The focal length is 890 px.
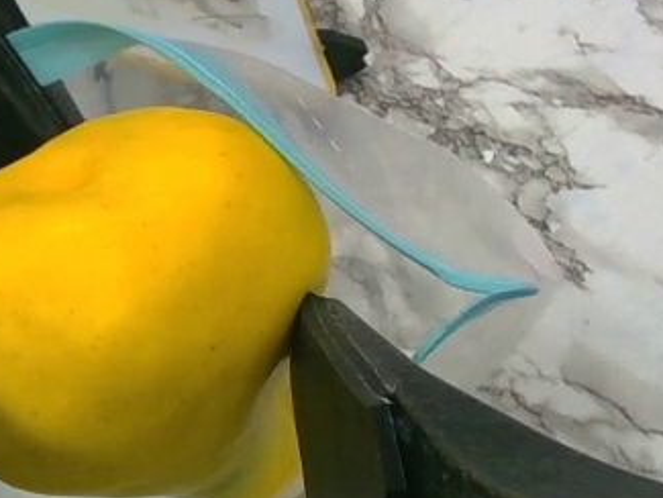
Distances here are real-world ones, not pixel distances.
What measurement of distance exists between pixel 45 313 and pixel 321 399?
41 millimetres

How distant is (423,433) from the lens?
91 mm

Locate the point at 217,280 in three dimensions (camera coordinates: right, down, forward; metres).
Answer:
(-0.017, 0.005, 0.127)

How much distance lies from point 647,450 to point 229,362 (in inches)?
11.37

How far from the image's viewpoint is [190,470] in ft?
0.437

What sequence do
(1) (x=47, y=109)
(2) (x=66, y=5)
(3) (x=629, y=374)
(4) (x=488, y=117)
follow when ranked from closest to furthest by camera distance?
(1) (x=47, y=109)
(3) (x=629, y=374)
(2) (x=66, y=5)
(4) (x=488, y=117)

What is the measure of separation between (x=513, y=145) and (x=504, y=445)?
0.403m

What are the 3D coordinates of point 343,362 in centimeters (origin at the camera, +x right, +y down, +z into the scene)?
(0.1, 1.4, 11.7)

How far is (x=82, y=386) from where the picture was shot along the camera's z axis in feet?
0.387

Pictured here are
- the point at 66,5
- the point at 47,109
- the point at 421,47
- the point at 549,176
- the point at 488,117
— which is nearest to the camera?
the point at 47,109

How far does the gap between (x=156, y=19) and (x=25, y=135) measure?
0.307m

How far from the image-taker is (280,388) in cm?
14.7

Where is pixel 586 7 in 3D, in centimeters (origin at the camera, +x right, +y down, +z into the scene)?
(13.8, -13.6, 52.2)

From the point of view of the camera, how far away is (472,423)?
9.5 centimetres

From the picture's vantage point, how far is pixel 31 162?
0.135 metres

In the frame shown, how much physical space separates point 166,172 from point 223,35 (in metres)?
0.370

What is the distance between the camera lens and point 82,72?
184 millimetres

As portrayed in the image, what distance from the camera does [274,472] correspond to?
16.4 centimetres

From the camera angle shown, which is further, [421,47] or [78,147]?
[421,47]

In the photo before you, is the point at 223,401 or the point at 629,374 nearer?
the point at 223,401

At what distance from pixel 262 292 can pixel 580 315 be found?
0.308 metres

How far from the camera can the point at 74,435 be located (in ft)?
0.393

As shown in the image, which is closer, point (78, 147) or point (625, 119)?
point (78, 147)
